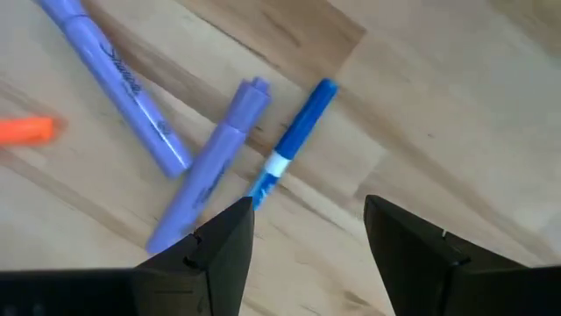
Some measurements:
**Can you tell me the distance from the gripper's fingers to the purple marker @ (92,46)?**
about 13.9 cm

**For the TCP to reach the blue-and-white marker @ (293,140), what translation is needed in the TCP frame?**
left by 0.7 cm, up by 0.9 cm, forward by 5.4 cm

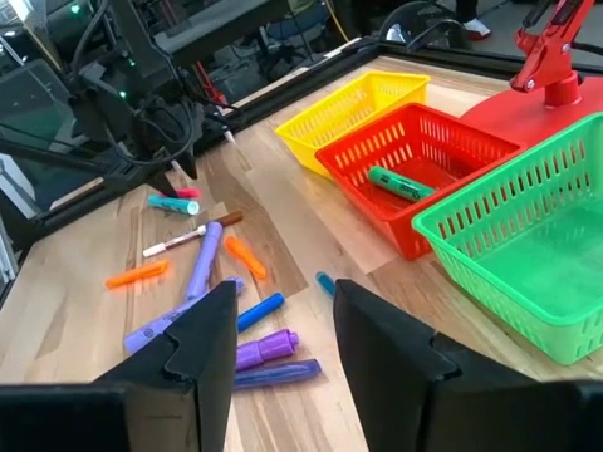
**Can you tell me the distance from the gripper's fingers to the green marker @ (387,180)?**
about 30.8 cm

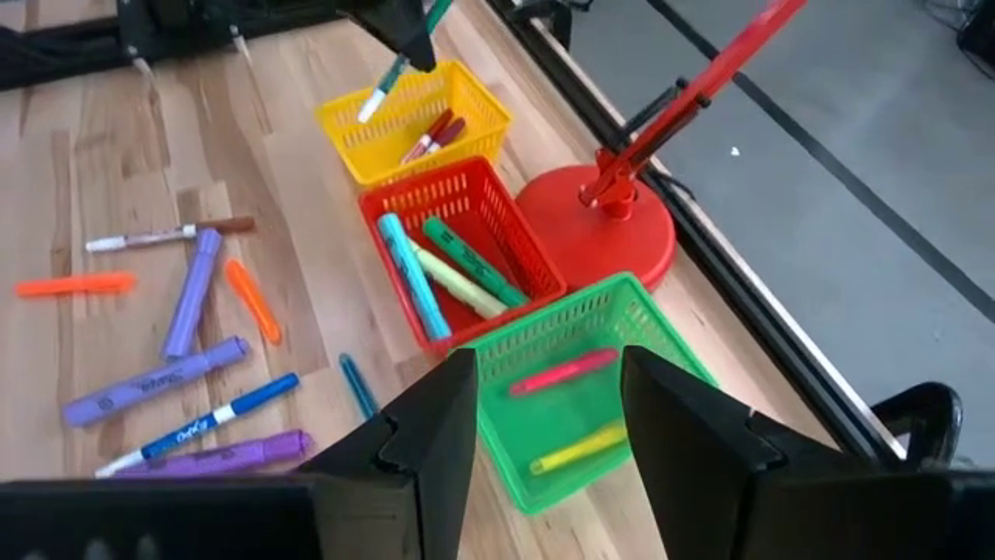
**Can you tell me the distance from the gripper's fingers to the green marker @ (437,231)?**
about 33.8 cm

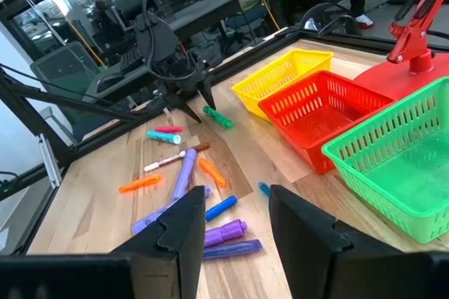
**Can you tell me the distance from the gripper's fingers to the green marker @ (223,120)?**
about 42.3 cm

